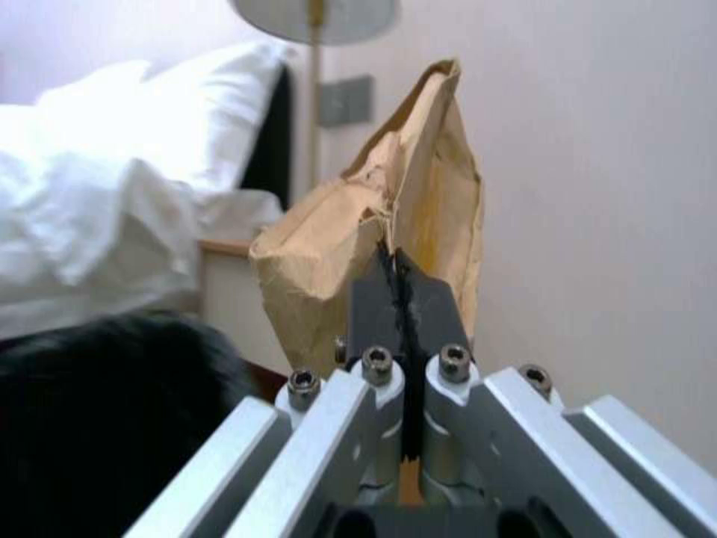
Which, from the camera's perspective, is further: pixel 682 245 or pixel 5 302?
pixel 682 245

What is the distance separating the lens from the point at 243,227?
3.072 ft

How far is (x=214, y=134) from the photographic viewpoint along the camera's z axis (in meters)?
0.920

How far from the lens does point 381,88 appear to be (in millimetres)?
955

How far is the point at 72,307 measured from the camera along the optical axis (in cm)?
57.7

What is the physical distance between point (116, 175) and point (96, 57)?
1.548 meters

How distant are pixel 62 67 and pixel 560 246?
237.1cm

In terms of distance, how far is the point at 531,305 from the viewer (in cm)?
77.7

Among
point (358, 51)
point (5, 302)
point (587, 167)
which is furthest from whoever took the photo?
point (358, 51)

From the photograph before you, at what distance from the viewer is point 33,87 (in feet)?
6.722

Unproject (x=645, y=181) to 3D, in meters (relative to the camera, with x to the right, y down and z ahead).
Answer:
(0.524, -0.122, 0.668)

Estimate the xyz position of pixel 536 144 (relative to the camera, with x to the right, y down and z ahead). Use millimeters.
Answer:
(370, -198, 765)

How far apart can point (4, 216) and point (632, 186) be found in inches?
41.02

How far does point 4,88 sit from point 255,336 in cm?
270.8

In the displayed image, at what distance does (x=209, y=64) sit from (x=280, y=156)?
0.263 meters

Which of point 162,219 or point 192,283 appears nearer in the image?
point 162,219

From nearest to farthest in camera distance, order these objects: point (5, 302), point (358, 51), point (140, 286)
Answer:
point (5, 302) < point (140, 286) < point (358, 51)

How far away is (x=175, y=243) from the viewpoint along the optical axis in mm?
668

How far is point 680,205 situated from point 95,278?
3.251ft

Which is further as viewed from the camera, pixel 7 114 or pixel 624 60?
pixel 624 60

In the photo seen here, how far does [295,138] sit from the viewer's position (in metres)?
1.104

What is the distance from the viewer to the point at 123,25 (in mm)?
1552

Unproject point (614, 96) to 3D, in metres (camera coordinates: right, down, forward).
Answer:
(0.483, -0.248, 0.691)
